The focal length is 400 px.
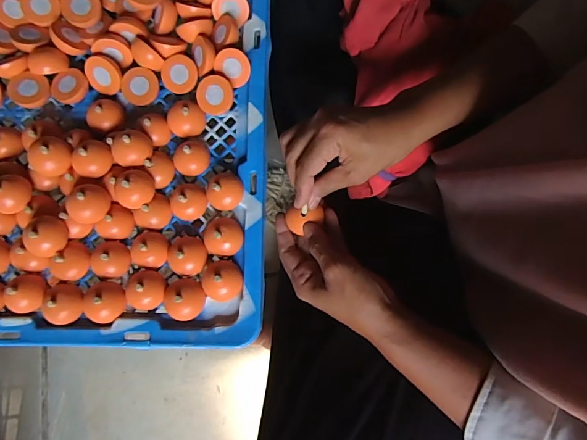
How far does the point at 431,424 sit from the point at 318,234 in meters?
0.189

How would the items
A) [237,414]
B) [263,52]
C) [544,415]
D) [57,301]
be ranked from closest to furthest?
[544,415] → [57,301] → [263,52] → [237,414]

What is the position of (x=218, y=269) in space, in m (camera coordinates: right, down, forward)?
(-0.071, 0.047, 0.375)

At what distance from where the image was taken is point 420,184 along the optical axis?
474mm

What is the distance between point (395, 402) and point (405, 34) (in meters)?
0.351

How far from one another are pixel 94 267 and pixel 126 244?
0.122ft

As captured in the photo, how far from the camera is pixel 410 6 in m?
0.404

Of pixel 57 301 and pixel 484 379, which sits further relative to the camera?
pixel 57 301

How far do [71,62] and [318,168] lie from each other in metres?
0.306

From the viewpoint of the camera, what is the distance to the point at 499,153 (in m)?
0.288

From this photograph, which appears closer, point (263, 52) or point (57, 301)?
point (57, 301)

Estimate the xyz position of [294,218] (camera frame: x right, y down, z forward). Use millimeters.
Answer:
(1, -2, 397)

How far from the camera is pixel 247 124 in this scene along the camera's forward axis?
0.419 metres

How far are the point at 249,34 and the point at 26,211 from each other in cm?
29.3

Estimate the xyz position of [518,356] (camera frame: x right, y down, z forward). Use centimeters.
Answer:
(16.4, 10.0, 29.0)

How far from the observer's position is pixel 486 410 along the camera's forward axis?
0.309 metres

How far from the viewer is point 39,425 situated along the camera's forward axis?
0.521 metres

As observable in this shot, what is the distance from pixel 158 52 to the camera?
1.355 ft

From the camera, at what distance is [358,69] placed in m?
0.441

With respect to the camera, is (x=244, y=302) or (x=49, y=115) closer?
(x=244, y=302)

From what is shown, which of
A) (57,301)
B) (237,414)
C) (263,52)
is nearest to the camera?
(57,301)

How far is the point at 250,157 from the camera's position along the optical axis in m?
0.406

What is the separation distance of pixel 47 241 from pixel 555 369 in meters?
0.423
